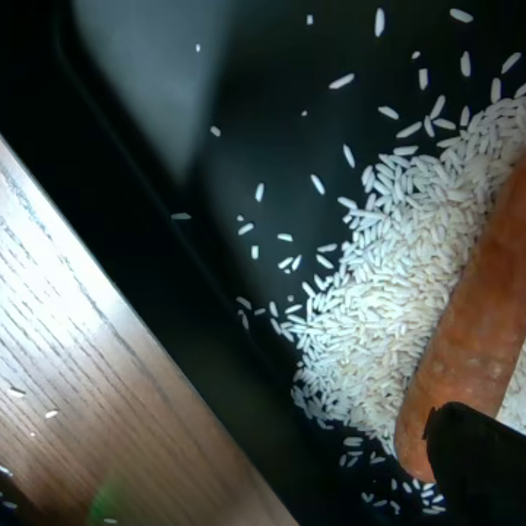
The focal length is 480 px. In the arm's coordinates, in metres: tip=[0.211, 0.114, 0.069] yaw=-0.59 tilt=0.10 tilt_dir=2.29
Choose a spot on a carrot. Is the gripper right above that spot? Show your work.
Carrot: at (475, 348)
Where the gripper would land: (220, 267)
Gap right in the image ≈ 0.080 m
Gap up in the image ≈ -0.011 m
Image right, in the arm's axes = (cos(yaw), sin(yaw)) = (cos(-0.59), sin(-0.59)) = (0.831, -0.556)
Image up, in the arm's axes = (-sin(yaw), cos(yaw)) = (0.556, 0.831)
Move = gap right * image right + gap up * image up = 0.080 * (0.831, -0.556) + (-0.011) * (0.556, 0.831) = (0.060, -0.054) m
Goal = tip + move = (0.211, 0.114) + (0.060, -0.054) = (0.271, 0.060) m
Distance to move = sqrt(0.060^2 + (-0.054)^2) = 0.081 m
Lined up (within 0.02 m)? 0.081 >= 0.02, so no
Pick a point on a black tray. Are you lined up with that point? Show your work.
Black tray: at (101, 95)
Where the gripper would land: (220, 267)
Gap right in the image ≈ -0.038 m
Gap up in the image ≈ 0.057 m
Image right, in the arm's axes = (cos(yaw), sin(yaw)) = (cos(-0.59), sin(-0.59)) = (0.831, -0.556)
Image up, in the arm's axes = (-sin(yaw), cos(yaw)) = (0.556, 0.831)
Move = gap right * image right + gap up * image up = -0.038 * (0.831, -0.556) + 0.057 * (0.556, 0.831) = (0.000, 0.068) m
Goal = tip + move = (0.211, 0.114) + (0.000, 0.068) = (0.211, 0.182) m
Distance to move = sqrt(0.000^2 + 0.068^2) = 0.068 m
Lined up (within 0.02 m)? 0.068 >= 0.02, so no
